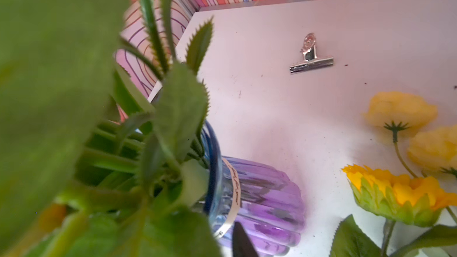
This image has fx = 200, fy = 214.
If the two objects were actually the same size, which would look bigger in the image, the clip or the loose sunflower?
The loose sunflower.

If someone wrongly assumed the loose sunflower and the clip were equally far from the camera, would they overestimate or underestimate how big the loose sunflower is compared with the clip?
Overestimate.

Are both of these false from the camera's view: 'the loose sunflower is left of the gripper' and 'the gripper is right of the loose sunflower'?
Yes.

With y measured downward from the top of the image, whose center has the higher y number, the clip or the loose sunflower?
The loose sunflower.

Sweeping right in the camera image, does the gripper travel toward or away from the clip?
Toward.

